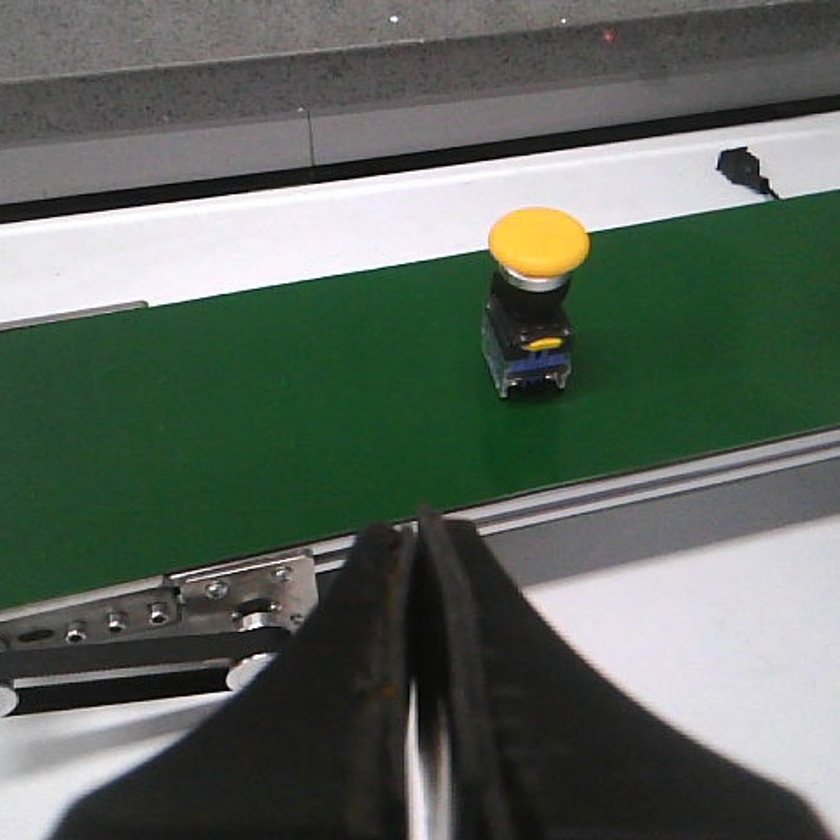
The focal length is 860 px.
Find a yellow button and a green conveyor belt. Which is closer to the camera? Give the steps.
Yellow button: at (536, 240), depth ≈ 31.2 cm
Green conveyor belt: at (147, 441), depth ≈ 35.4 cm
Comparison: 31.2 < 35.4
Closer: yellow button
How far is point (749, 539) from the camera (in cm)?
40.1
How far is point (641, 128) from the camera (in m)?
0.640
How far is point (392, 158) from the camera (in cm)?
60.8
